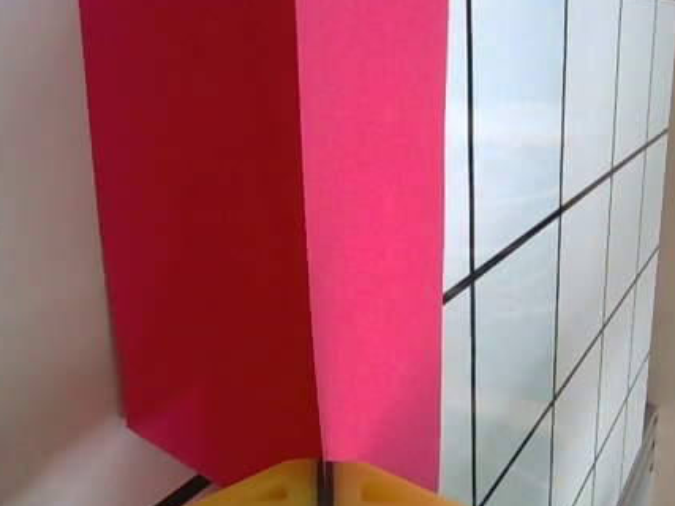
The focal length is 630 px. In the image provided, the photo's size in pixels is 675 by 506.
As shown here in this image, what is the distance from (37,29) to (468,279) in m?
0.161

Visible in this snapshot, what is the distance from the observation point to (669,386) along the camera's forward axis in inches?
26.12

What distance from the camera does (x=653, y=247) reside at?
1.738ft

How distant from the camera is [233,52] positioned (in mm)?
79

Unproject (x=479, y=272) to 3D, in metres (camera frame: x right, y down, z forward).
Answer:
(0.050, 0.007, 0.224)

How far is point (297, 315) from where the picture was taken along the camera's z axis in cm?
8.5

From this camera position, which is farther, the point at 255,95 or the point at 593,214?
the point at 593,214

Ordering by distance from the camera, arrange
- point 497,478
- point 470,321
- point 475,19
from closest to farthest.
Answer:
1. point 475,19
2. point 470,321
3. point 497,478

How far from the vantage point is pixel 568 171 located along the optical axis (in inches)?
11.73

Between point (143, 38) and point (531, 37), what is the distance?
0.192 metres

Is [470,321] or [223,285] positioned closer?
[223,285]

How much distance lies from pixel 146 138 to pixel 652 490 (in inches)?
30.25

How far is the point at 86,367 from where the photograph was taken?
96 mm

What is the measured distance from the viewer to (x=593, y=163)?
1.096 ft

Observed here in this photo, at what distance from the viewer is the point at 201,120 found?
3.27 inches

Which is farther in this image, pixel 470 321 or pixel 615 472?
pixel 615 472

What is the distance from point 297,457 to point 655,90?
0.457 m

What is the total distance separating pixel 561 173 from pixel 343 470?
9.39 inches

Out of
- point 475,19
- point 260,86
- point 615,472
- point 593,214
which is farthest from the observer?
point 615,472

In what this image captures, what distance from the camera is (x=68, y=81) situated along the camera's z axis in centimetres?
8.9

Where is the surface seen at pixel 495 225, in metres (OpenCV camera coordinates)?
(0.057, -0.010, 0.230)

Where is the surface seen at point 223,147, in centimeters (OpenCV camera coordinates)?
(-1.5, -1.4, 8.3)

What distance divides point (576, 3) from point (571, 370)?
189 millimetres
